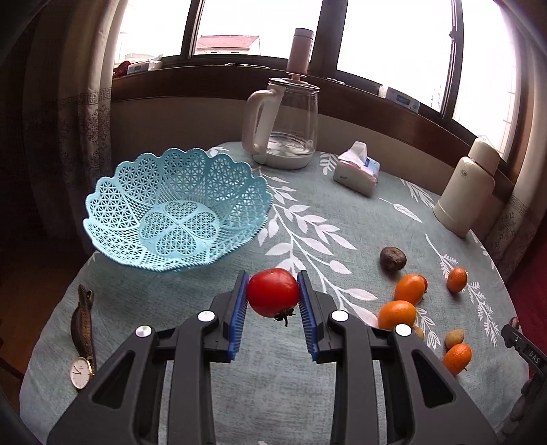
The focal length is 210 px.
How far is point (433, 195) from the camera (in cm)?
52.0
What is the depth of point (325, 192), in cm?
37.0
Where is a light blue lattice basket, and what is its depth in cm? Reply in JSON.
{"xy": [175, 211], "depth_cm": 25.7}
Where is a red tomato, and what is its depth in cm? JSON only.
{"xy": [272, 289], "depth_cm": 9.9}
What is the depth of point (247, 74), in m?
0.524
